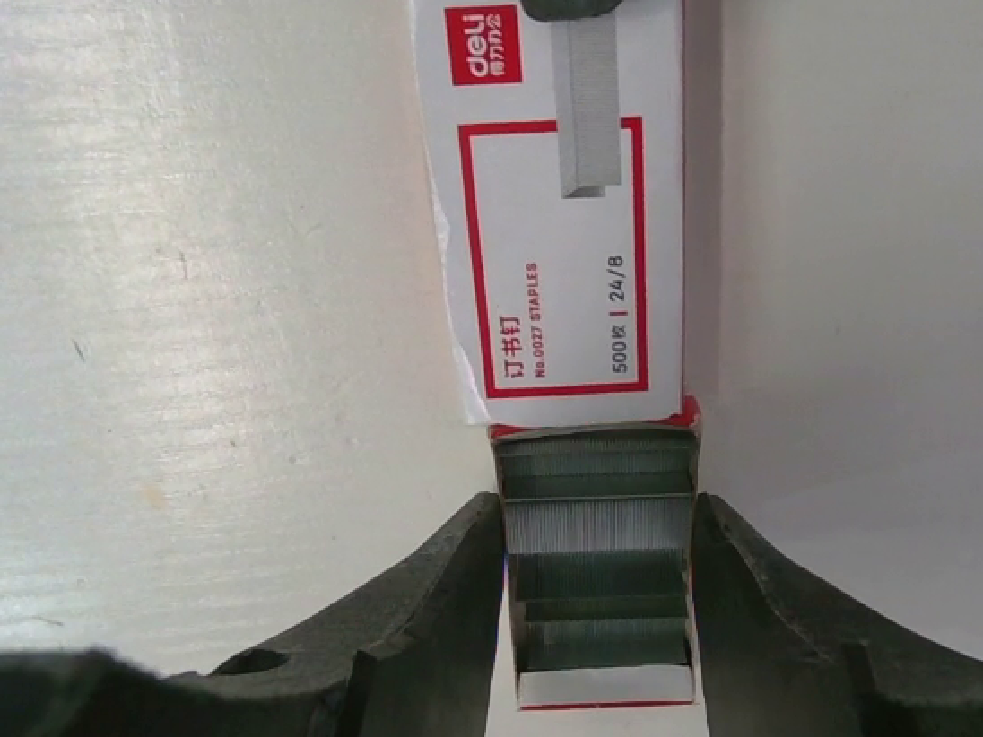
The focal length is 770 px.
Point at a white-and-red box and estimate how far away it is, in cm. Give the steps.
Position in the image: (558, 259)
Opposite edges: (436, 208), (682, 208)
Size in the image = 682 - 436 = 246 px
Physical size ≈ 3.7 cm
Distance = focal length · physical size / size in the image = 770 · 3.7 / 246 = 11.6 cm
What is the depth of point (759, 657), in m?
0.08
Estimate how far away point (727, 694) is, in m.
0.10
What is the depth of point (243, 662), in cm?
7.2
